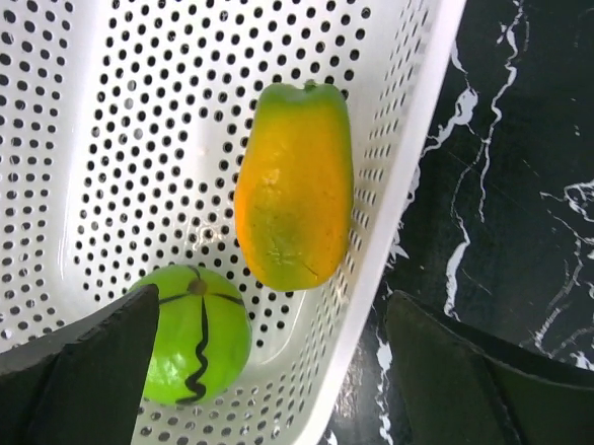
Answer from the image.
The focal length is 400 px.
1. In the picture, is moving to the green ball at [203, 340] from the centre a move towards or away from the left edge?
Towards
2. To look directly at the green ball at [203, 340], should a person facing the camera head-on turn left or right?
Right
